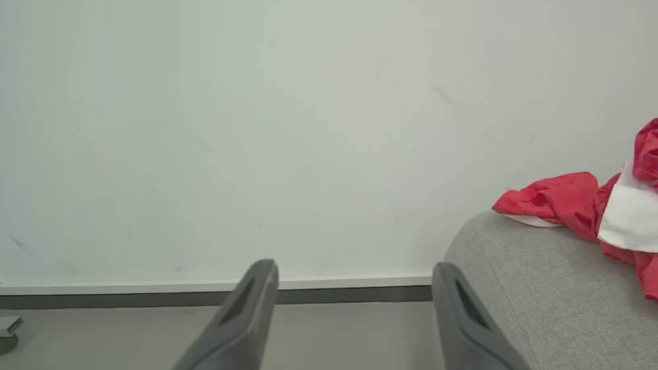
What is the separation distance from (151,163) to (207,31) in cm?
26.8

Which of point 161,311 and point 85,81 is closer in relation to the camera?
point 85,81

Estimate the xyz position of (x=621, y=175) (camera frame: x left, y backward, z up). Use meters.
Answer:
(-0.255, -0.327, 0.010)

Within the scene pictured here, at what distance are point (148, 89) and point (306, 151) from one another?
290 mm

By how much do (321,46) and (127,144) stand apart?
405mm

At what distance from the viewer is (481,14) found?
2.074 ft

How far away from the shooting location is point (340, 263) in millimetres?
826

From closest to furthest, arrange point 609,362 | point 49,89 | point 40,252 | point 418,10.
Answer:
point 609,362
point 418,10
point 49,89
point 40,252

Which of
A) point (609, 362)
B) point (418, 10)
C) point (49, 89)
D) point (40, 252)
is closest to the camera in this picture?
point (609, 362)

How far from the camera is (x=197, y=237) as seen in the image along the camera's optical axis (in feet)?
2.745

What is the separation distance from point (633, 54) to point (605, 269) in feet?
1.587

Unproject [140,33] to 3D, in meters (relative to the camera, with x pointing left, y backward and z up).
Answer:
(0.307, -0.703, 0.244)

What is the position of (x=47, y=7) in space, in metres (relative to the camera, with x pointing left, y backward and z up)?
(0.457, -0.704, 0.286)

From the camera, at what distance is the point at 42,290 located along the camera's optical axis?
0.919 metres

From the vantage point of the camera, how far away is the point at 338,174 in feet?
2.473

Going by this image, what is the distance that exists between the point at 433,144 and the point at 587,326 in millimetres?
476

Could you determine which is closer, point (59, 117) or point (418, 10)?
point (418, 10)

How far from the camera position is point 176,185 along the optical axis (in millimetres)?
798

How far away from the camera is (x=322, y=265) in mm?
832

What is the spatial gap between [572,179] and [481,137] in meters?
0.293

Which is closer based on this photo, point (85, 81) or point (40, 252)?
point (85, 81)

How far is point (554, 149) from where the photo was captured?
0.689m

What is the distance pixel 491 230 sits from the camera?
0.443m
